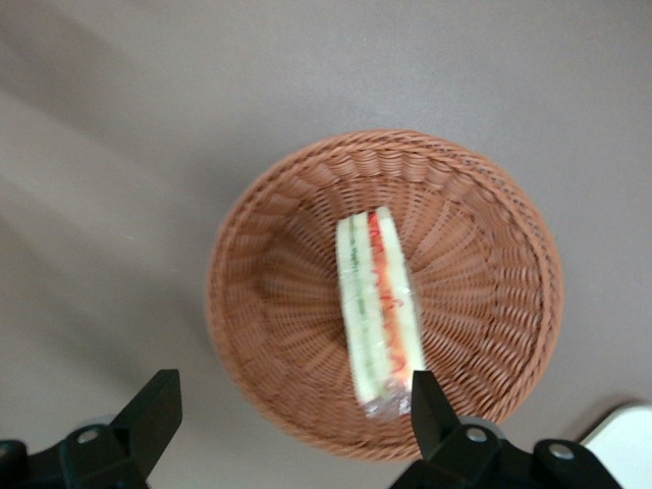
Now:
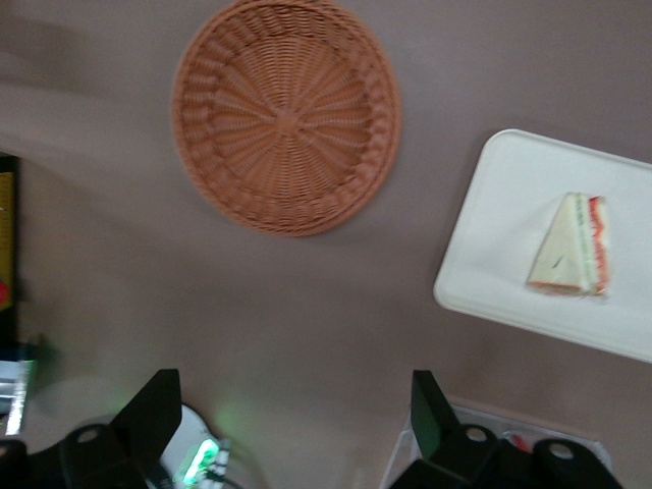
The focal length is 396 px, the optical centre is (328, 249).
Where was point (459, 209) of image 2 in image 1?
hidden
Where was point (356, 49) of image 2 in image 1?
[514, 252]
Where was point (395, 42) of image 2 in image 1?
[557, 248]
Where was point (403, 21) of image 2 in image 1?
[579, 229]
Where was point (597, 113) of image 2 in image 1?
out of view
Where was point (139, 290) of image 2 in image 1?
[72, 410]
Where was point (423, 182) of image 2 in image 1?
[512, 422]
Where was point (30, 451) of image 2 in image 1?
on the gripper
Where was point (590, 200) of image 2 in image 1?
out of view
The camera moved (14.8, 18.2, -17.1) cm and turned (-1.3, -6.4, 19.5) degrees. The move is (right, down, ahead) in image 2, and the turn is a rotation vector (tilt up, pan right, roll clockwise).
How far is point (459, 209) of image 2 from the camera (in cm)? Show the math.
Match in image 1: hidden, so can't triangulate
Depth by eye ≈ 55.6 cm
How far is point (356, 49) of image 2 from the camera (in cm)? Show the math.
Match in image 1: (514, 252)
Lens distortion: small
With the camera's turn undone = (514, 252) rotated by (1.3, 6.4, -19.5) degrees = (559, 169)
Disparity in x = 559 - 356 = 203 px
Pixels from centre = 559 - 328 = 231 px
Depth = (focal length × move right - pixels from centre × move ahead) / disparity = (396 × 14.8 - 231 × (-17.1)) / 203 = (5860.8 - (-3950.1)) / 203 = 9810.9 / 203 = 48.3 cm
